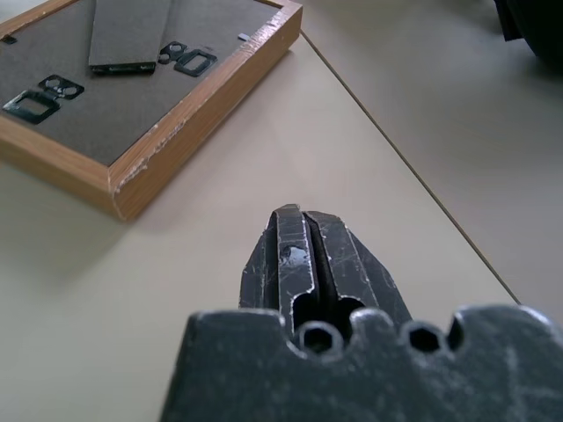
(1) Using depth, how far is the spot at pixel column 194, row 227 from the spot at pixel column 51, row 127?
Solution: 0.081 m
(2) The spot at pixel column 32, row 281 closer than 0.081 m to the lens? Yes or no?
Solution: no
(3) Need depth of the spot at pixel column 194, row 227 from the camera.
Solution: 0.164 m
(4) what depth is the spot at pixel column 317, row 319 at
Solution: 0.066 m
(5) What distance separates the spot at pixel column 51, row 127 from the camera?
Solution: 0.159 m
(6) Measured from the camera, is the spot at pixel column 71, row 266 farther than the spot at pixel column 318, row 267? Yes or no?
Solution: yes
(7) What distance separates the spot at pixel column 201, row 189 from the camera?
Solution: 0.177 m
